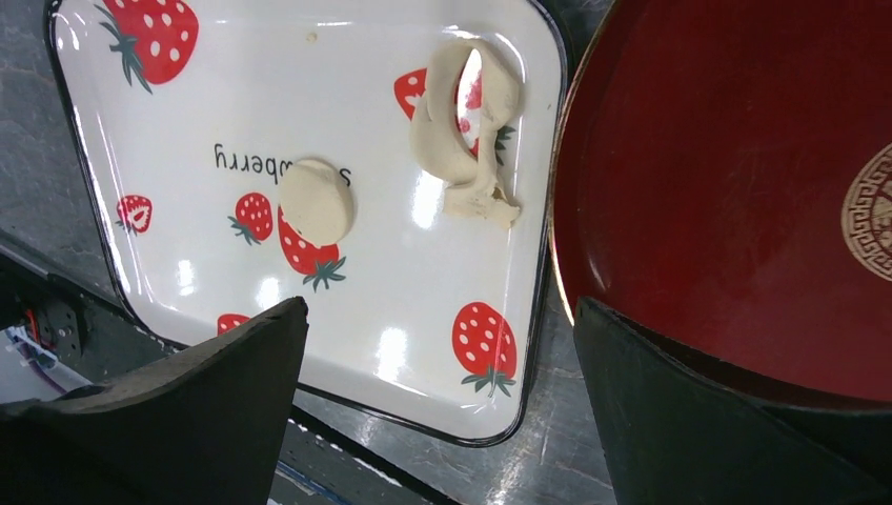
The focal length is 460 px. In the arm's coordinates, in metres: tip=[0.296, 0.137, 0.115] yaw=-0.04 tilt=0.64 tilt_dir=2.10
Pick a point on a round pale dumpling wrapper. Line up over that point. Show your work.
Round pale dumpling wrapper: pixel (313, 192)
Spot straight below the gripper: (515, 223)
Offset right in the picture ≈ -0.124 m
Offset up in the picture ≈ 0.007 m
Picture right, in the arm's axes = (cos(yaw), sin(yaw)) = (cos(-0.04), sin(-0.04)) = (0.999, -0.040)
Picture up, in the arm's axes = (-sin(yaw), cos(yaw)) = (0.040, 0.999)
Move = offset right · picture right + offset up · picture up = -0.124 · (0.999, -0.040) + 0.007 · (0.040, 0.999) = (-0.124, 0.012) m
New position = tip + move = (0.296, 0.137) + (-0.124, 0.012) = (0.172, 0.149) m
Distance to move = √((-0.124)² + 0.012²) = 0.125 m
Already lined up (within 0.02 m)? 0.125 ≥ 0.02, so no
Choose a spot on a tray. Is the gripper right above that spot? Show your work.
Tray: pixel (270, 83)
Spot straight below the gripper: (515, 223)
Offset right in the picture ≈ -0.151 m
Offset up in the picture ≈ 0.069 m
Picture right, in the arm's axes = (cos(yaw), sin(yaw)) = (cos(-0.04), sin(-0.04)) = (0.999, -0.040)
Picture up, in the arm's axes = (-sin(yaw), cos(yaw)) = (0.040, 0.999)
Move = offset right · picture right + offset up · picture up = -0.151 · (0.999, -0.040) + 0.069 · (0.040, 0.999) = (-0.148, 0.075) m
New position = tip + move = (0.296, 0.137) + (-0.148, 0.075) = (0.148, 0.212) m
Distance to move = √((-0.148)² + 0.075²) = 0.166 m
Lined up (within 0.02 m)? 0.166 ≥ 0.02, so no
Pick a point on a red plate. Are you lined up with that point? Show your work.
Red plate: pixel (723, 199)
Spot straight below the gripper: (515, 223)
Offset right in the picture ≈ 0.093 m
Offset up in the picture ≈ 0.021 m
Picture right, in the arm's axes = (cos(yaw), sin(yaw)) = (cos(-0.04), sin(-0.04)) = (0.999, -0.040)
Picture up, in the arm's axes = (-sin(yaw), cos(yaw)) = (0.040, 0.999)
Move = offset right · picture right + offset up · picture up = 0.093 · (0.999, -0.040) + 0.021 · (0.040, 0.999) = (0.094, 0.017) m
New position = tip + move = (0.296, 0.137) + (0.094, 0.017) = (0.390, 0.154) m
Distance to move = √(0.094² + 0.017²) = 0.096 m
Lined up (within 0.02 m)? 0.096 ≥ 0.02, so no
